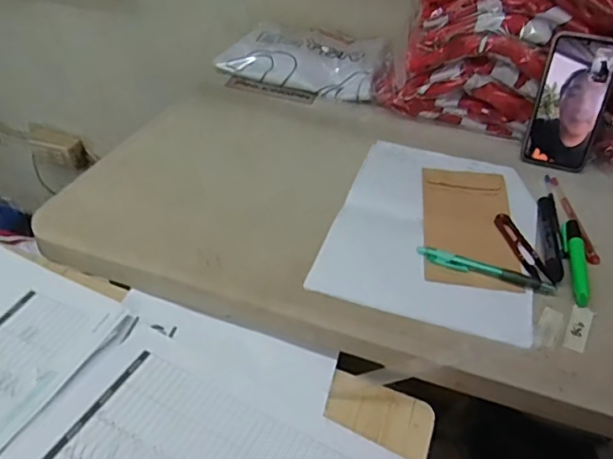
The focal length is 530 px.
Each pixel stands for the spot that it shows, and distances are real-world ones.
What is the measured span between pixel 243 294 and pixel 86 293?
0.153 m

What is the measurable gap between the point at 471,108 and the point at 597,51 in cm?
17.1

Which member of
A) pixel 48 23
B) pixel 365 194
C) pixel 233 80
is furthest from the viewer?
pixel 48 23

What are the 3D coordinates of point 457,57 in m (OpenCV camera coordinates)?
(0.196, -0.223, 0.668)

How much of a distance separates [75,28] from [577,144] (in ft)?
3.413

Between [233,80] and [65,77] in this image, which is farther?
[65,77]

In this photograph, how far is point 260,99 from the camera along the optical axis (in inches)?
31.28

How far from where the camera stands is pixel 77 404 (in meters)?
0.460

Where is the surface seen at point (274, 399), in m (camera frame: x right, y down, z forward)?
(-0.027, 0.149, 0.470)

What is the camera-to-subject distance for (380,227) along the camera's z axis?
0.570 m

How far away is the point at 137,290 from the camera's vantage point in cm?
53.9

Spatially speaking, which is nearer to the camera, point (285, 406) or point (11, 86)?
point (285, 406)

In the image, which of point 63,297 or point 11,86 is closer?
point 63,297

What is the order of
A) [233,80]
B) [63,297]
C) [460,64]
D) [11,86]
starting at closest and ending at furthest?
[63,297] < [460,64] < [233,80] < [11,86]

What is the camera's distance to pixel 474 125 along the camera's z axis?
0.734m

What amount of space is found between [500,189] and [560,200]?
0.252ft

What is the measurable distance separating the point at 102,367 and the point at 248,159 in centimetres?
31.0

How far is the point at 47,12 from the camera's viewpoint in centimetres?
117.9

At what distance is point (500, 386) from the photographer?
0.442 meters

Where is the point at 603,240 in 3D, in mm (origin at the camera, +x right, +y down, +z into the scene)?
(329, 12, 558)

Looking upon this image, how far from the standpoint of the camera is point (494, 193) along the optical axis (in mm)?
618

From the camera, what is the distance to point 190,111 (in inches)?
30.72

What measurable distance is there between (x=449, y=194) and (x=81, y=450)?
44.3cm
